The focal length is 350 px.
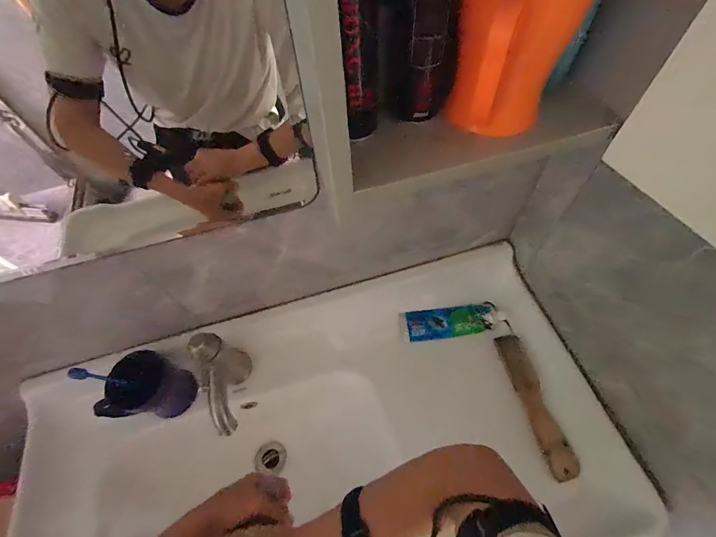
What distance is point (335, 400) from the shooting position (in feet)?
2.14

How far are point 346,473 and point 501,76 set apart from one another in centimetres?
61.8

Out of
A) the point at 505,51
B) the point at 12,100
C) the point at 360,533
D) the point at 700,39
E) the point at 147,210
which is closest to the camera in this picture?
the point at 505,51

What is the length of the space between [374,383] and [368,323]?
0.11 metres

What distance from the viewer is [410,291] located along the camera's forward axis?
2.216 feet

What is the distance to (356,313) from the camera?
0.66m

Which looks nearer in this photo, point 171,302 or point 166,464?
point 171,302

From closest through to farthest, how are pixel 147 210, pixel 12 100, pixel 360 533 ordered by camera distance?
pixel 360 533 < pixel 147 210 < pixel 12 100

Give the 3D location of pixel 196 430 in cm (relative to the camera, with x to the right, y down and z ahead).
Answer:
(-29.8, 29.9, 64.7)

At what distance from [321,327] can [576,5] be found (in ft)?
1.86

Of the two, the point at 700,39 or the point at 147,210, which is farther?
the point at 147,210

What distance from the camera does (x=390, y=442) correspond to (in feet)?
2.00

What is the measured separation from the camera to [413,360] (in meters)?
0.66

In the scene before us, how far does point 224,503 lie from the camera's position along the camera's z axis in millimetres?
411

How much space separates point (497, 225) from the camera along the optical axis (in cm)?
63.7

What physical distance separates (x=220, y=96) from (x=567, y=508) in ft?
3.05

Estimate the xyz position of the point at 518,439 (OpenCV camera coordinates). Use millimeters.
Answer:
(267, 284, 584)

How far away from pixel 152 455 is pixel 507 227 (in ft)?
2.49

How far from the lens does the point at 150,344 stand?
23.44 inches

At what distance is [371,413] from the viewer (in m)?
0.63

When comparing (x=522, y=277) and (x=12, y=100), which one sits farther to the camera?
(x=12, y=100)

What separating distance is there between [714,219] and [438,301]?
1.455 ft

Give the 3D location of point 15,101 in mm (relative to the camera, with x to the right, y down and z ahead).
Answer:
(-1715, -837, 1757)
